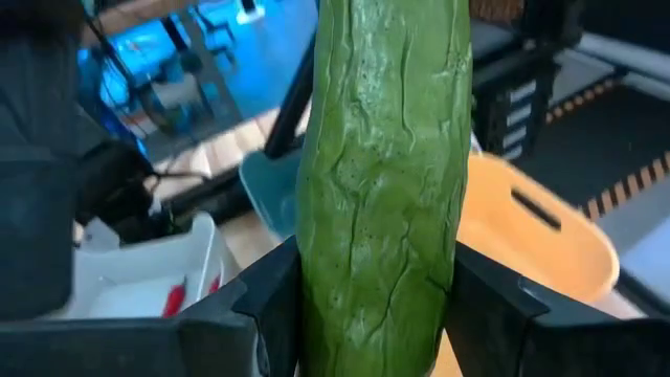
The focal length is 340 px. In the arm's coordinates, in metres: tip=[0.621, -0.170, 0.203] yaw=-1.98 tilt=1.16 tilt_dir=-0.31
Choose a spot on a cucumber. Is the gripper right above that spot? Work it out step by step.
Cucumber: pixel (382, 179)
Where the gripper would land: (369, 251)
Offset right in the picture ≈ 0.009 m
Offset up in the picture ≈ -0.010 m (measured parallel to the ground, though from here the point appears above the landing spot)
Picture right, in the arm's axes = (cos(yaw), sin(yaw)) = (cos(-1.98), sin(-1.98)) = (-0.398, -0.917)
Picture up, in the arm's axes = (-sin(yaw), cos(yaw)) = (0.917, -0.398)
Move = offset right × picture right + offset up × picture up = 0.009 × (-0.398, -0.917) + (-0.010) × (0.917, -0.398) = (-0.013, -0.004) m
Target = tip + move = (0.621, -0.170) + (-0.013, -0.004) = (0.608, -0.174) m
Distance to move = √((-0.013)² + (-0.004)²) = 0.014 m
Lined up (within 0.02 m)? 0.014 < 0.02, so yes
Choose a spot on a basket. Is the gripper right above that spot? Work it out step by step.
Basket: pixel (534, 236)
Where the gripper would land: (369, 251)
Offset right in the picture ≈ 0.114 m
Offset up in the picture ≈ 0.103 m
Picture right, in the arm's axes = (cos(yaw), sin(yaw)) = (cos(-1.98), sin(-1.98)) = (-0.398, -0.917)
Picture up, in the arm's axes = (-sin(yaw), cos(yaw)) = (0.917, -0.398)
Move = offset right × picture right + offset up × picture up = 0.114 × (-0.398, -0.917) + 0.103 × (0.917, -0.398) = (0.049, -0.146) m
Target = tip + move = (0.621, -0.170) + (0.049, -0.146) = (0.670, -0.316) m
Distance to move = √(0.049² + (-0.146)²) = 0.154 m
Lined up (within 0.02 m)? 0.154 ≥ 0.02, so no
